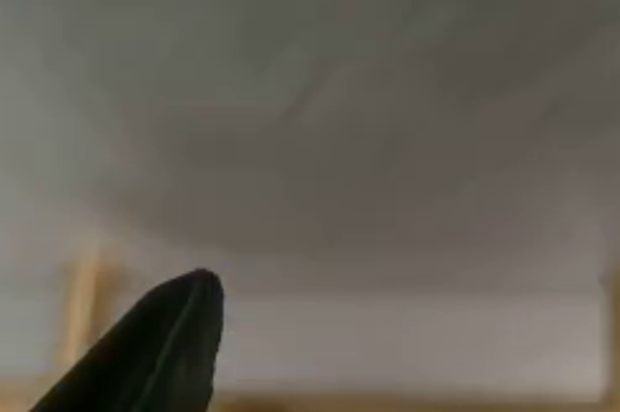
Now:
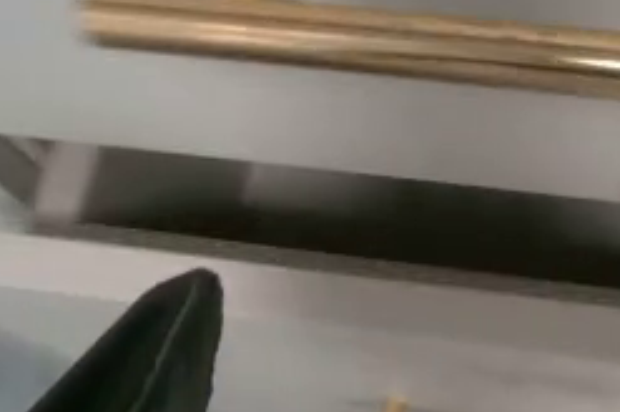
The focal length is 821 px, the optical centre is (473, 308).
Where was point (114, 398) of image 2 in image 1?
on the gripper
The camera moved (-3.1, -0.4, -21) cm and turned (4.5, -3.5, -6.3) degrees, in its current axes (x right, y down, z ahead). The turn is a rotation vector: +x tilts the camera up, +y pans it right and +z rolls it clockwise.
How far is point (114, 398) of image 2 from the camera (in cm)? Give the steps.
Match in image 1: it moves with the camera, so can't triangulate
Estimated depth ≈ 9.3 cm
